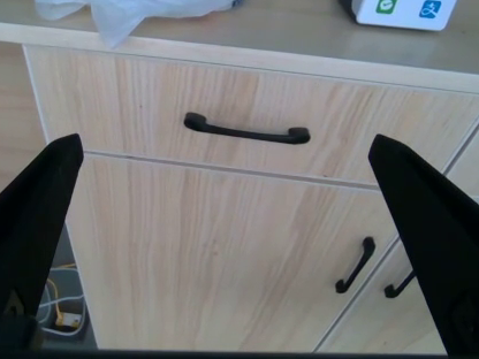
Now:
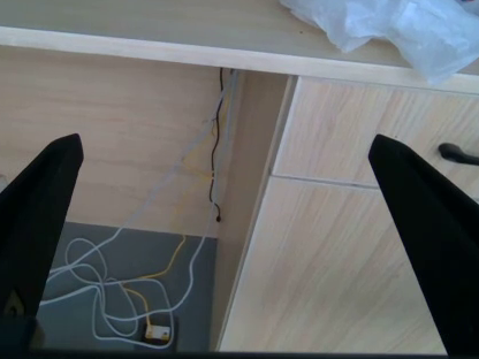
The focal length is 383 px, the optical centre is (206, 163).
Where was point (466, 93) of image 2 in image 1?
[182, 60]
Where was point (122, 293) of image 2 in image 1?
hidden
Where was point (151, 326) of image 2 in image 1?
[61, 313]
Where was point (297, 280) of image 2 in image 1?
[127, 257]
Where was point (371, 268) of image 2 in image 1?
[188, 245]
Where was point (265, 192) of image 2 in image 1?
hidden
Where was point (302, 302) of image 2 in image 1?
[143, 281]
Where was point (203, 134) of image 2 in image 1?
hidden
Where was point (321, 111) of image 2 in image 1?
[60, 80]
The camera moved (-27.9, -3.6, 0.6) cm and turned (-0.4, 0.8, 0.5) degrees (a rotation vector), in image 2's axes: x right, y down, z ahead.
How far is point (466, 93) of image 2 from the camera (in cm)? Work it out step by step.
In image 1: (182, 60)
Lens distortion: small
With the camera's turn undone = (182, 60) rotated by (0.4, -0.8, -0.5) degrees = (176, 57)
Shift in x = 176 - 466 = -290 px
Pixels from centre = 176 - 206 = -30 px
Depth = (focal length * move right - pixels from centre * move ahead) / shift = (383 * (-27.9) - (-30) * 0.6) / (-290) = (-10685.7 - (-18)) / (-290) = -10667.7 / (-290) = 36.8 cm
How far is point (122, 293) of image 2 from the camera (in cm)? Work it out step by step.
In image 1: hidden, so can't triangulate
Estimated depth ≈ 116.7 cm
